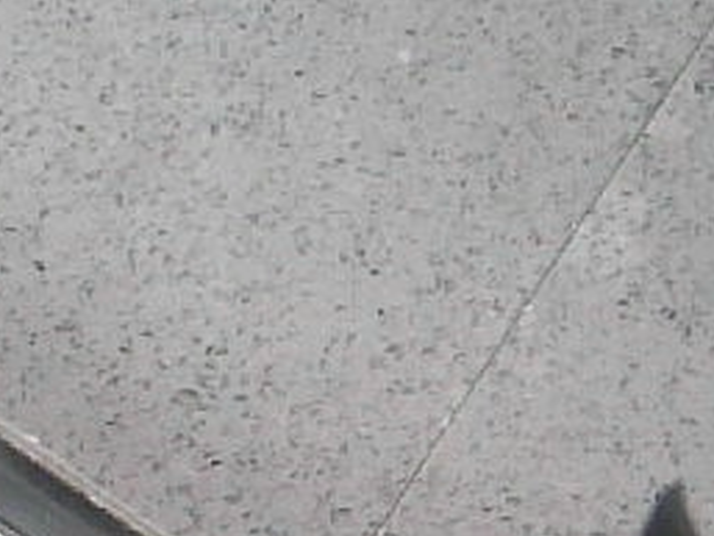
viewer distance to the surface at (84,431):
12.1 inches.
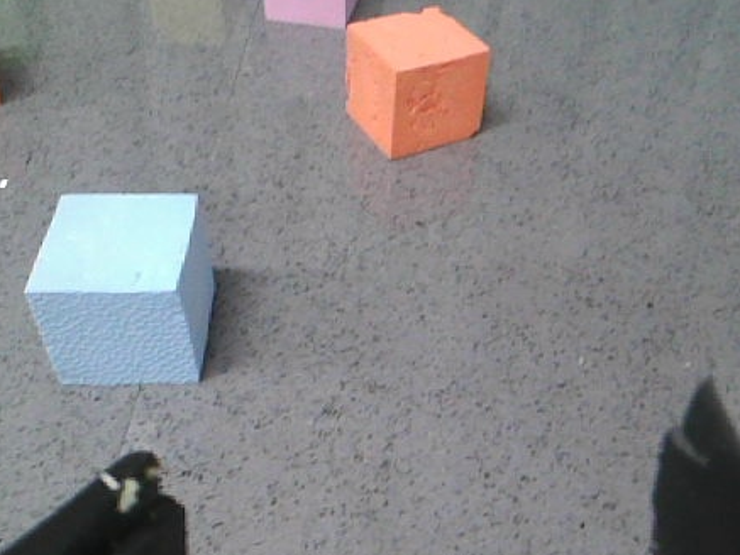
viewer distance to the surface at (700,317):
16.0 inches.
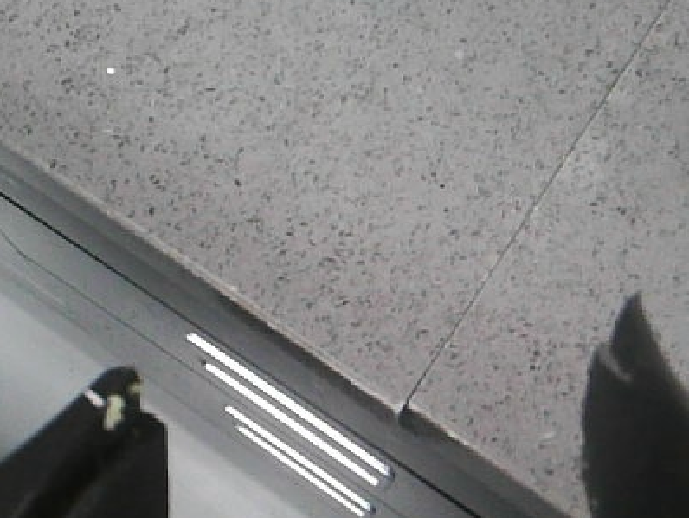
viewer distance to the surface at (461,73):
14.0 inches.
